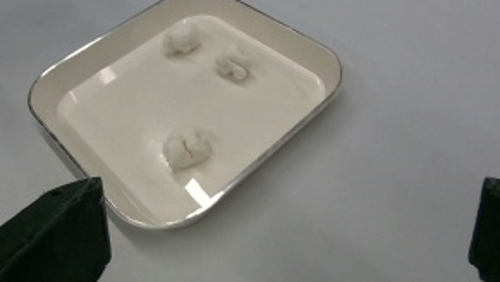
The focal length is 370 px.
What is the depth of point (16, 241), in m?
0.06
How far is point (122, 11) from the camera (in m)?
0.30
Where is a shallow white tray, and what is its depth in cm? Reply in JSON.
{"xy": [121, 93], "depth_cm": 24.0}
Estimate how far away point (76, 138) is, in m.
0.22
